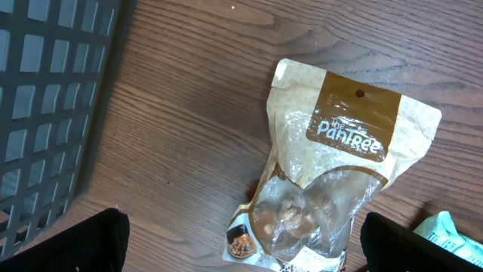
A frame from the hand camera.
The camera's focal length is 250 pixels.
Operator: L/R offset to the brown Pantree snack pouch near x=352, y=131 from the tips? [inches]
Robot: 3.8 inches right
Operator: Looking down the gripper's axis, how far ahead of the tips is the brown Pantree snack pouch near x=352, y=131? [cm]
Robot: approx. 12.1 centimetres
